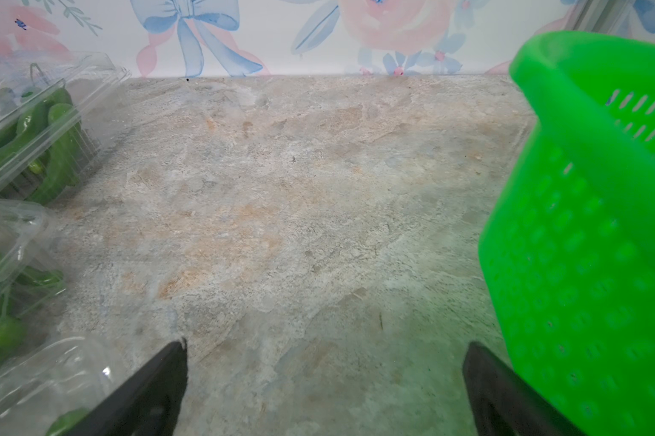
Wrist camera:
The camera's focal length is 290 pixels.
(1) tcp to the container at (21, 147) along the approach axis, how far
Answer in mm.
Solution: 140 millimeters
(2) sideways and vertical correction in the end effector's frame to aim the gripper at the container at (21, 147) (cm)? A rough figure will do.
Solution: left 23 centimeters, up 2 centimeters
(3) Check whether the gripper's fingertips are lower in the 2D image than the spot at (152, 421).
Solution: no
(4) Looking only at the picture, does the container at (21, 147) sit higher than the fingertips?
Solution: yes
